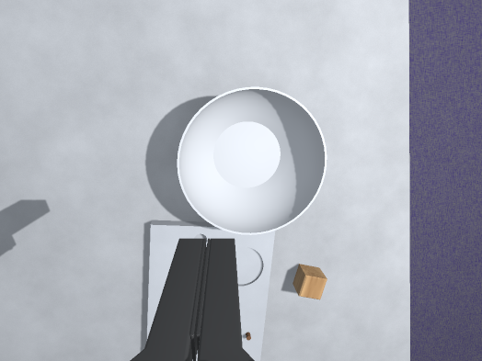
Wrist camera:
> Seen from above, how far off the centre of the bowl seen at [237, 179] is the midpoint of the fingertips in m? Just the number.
0.04
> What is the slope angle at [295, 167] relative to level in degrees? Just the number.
45
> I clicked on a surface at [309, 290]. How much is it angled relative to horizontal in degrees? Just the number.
0
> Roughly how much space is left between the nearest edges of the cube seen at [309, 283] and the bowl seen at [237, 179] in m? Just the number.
0.08
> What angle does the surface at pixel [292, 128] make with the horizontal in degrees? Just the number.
47
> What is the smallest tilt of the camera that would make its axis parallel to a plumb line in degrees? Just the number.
17
